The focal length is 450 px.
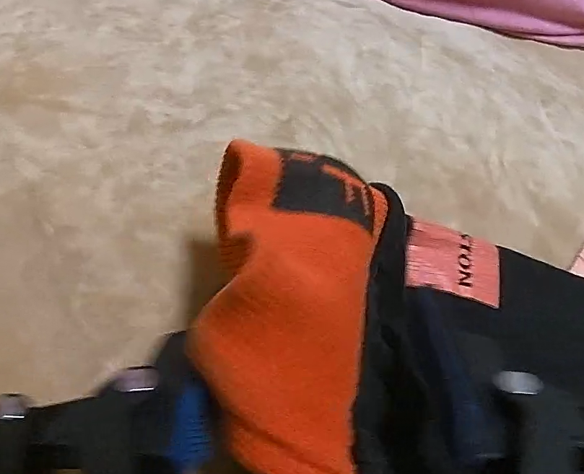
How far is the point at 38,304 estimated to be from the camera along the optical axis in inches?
4.42

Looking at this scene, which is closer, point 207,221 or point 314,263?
point 314,263

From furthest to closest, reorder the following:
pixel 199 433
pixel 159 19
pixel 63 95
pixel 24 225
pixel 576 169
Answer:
pixel 576 169 → pixel 159 19 → pixel 63 95 → pixel 24 225 → pixel 199 433

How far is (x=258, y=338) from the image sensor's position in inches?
3.59

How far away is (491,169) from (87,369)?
207 millimetres

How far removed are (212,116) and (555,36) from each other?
17.79 inches

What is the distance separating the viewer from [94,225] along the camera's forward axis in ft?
0.431

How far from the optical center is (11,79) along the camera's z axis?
15.2cm

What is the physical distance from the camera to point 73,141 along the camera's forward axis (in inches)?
5.75

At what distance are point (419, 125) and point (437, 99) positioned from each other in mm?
36

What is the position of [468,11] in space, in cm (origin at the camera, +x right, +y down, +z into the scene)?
(15.9, -20.3, 34.2)

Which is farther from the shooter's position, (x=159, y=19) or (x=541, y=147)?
(x=541, y=147)

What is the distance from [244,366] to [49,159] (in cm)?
10.4

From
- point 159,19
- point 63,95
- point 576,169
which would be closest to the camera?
point 63,95

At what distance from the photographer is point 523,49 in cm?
36.4

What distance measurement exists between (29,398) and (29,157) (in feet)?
0.272

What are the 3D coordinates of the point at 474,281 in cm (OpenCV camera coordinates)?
(6.7, 1.7, 15.3)

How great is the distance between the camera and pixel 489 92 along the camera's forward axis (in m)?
0.267

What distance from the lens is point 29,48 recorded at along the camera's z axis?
0.540 ft

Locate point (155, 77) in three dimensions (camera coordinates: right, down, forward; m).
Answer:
(-0.061, -0.068, 0.180)

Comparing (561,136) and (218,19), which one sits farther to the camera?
(561,136)

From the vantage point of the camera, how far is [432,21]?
1.047ft
